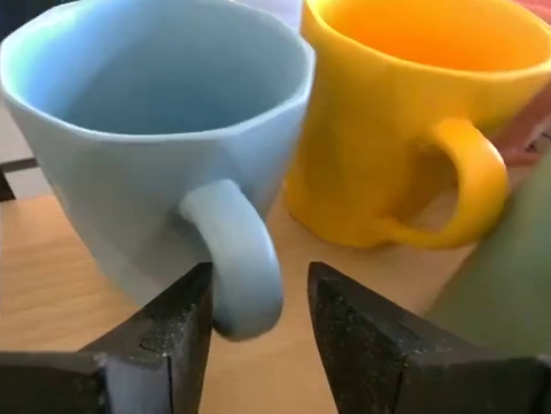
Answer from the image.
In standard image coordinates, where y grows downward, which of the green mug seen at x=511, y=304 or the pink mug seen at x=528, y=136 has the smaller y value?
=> the pink mug
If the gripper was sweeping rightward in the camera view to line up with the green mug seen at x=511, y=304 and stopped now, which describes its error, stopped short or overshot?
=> stopped short
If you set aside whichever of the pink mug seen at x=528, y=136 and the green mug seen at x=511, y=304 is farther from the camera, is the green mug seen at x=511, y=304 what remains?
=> yes
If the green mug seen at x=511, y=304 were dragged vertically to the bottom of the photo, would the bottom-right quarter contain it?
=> yes
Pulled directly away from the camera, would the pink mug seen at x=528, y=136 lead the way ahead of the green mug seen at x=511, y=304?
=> yes
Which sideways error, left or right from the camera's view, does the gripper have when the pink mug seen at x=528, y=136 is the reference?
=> left
